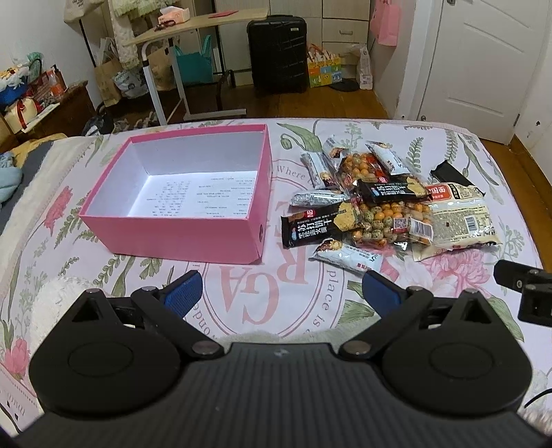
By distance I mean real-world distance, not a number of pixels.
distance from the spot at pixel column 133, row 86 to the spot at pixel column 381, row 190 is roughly 173.8 centimetres
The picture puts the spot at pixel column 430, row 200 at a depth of 37.8 centimetres.
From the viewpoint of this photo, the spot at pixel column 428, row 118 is 128.0 centimetres away.
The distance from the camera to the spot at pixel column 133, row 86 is 138.4 centimetres.
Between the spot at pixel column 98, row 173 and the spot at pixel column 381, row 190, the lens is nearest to the spot at pixel column 381, row 190.
